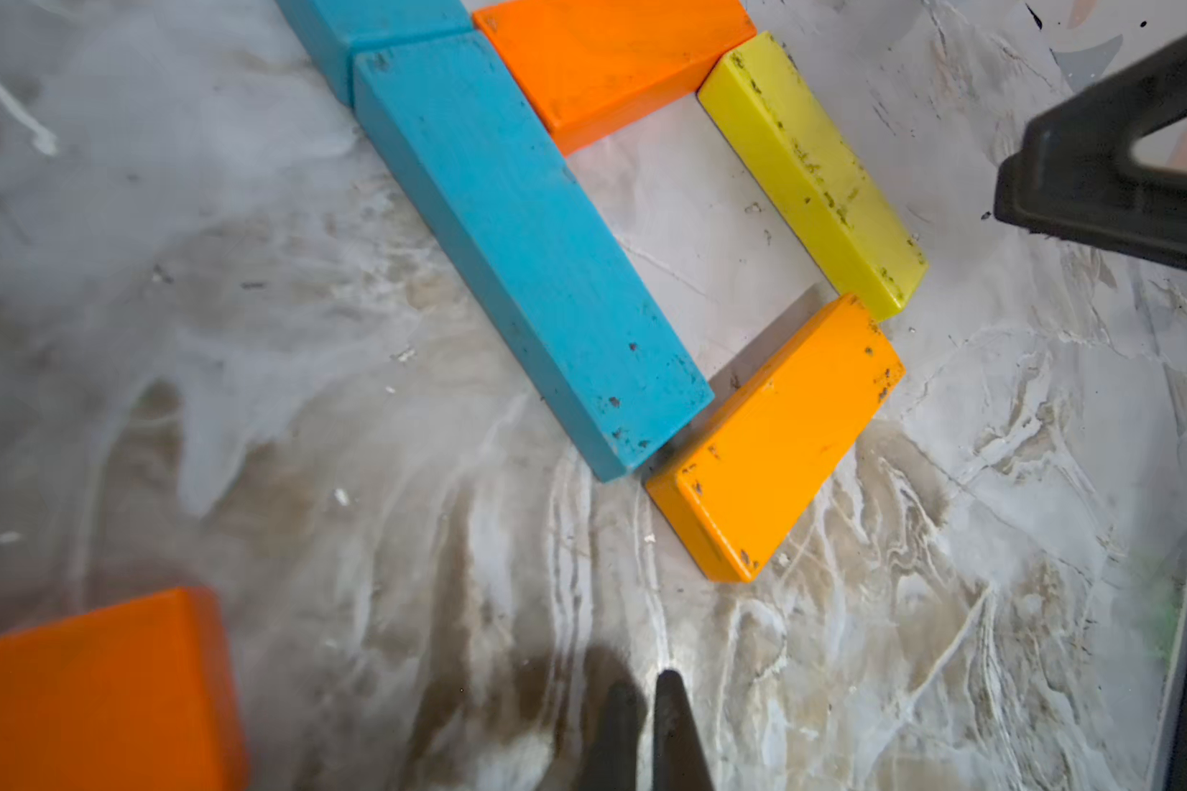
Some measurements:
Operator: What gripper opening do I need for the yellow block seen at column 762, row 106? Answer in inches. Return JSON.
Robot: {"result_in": 1.2}
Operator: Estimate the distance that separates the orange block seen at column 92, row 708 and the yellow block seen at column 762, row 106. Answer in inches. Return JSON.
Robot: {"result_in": 7.0}
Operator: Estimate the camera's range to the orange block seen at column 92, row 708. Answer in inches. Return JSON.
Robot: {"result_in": 2.2}
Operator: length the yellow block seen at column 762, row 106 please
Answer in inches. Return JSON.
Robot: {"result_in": 3.4}
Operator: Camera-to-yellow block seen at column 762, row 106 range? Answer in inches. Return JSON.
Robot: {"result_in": 5.5}
